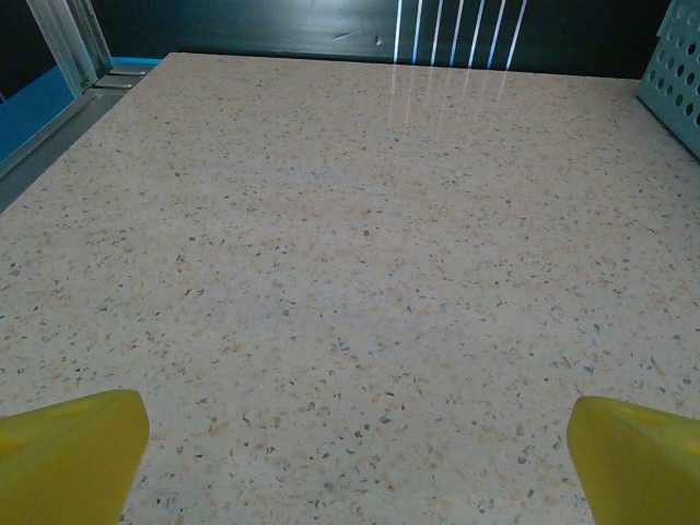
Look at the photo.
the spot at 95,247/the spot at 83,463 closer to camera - The spot at 83,463
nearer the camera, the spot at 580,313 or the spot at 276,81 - The spot at 580,313
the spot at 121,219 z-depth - 25.0 cm
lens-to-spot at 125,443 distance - 8.7 cm
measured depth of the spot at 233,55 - 43.6 cm
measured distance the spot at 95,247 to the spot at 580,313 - 25.7 cm
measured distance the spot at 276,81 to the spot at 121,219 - 20.2 cm
